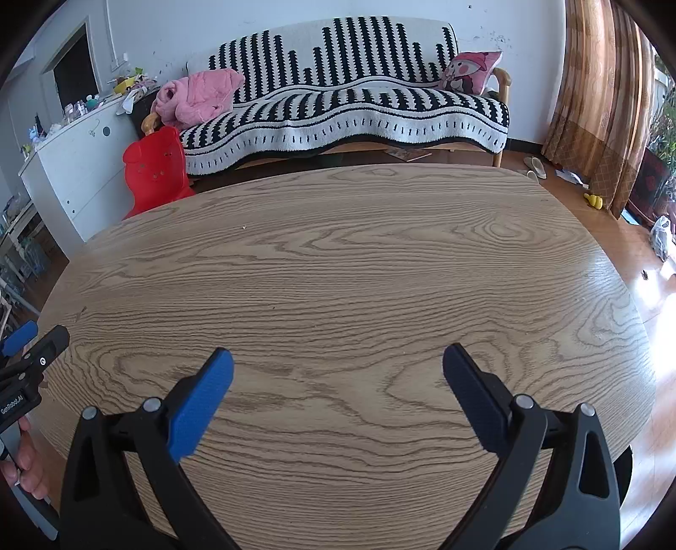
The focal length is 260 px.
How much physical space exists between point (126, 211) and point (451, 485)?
1.819 metres

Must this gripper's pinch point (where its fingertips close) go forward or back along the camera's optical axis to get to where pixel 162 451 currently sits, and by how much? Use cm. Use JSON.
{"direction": "back", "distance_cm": 8.5}

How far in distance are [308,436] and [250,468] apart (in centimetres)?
5.5

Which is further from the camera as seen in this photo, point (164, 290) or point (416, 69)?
point (416, 69)

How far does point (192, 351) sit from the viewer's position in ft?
0.748

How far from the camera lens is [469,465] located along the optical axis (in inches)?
5.36

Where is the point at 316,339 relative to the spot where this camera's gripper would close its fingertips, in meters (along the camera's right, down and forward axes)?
(-0.021, 0.019, 0.097)

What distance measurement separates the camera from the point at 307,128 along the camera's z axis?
83.7 cm

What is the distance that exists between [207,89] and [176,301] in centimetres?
127.5

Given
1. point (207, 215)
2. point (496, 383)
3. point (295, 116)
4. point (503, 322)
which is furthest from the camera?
point (295, 116)

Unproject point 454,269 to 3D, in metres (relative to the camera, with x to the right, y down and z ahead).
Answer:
(0.124, -0.009, 0.261)

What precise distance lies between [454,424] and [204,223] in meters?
0.432

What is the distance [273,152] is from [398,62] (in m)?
0.894

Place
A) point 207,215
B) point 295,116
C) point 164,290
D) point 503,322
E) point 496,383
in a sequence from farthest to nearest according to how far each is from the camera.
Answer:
point 295,116 > point 207,215 > point 164,290 > point 503,322 > point 496,383

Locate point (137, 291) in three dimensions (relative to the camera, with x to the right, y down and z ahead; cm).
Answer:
(-29.6, 2.0, 29.6)

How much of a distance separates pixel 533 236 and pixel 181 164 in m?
1.155

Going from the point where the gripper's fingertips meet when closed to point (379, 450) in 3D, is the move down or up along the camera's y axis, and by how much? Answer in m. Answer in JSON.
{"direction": "down", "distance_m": 0.089}

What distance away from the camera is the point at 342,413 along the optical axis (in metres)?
0.180

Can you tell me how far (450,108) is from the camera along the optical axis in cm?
76.6

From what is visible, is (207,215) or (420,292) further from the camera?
(207,215)

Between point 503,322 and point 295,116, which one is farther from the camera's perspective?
point 295,116

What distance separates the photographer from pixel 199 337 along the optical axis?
9.40 inches

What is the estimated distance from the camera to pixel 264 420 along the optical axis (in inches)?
7.08

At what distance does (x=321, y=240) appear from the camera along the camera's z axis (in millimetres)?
314

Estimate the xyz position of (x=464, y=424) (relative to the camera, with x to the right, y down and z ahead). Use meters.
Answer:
(0.097, 0.113, 0.159)

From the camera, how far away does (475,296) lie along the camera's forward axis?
0.235 m

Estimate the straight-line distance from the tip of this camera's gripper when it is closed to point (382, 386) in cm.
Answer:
8.6
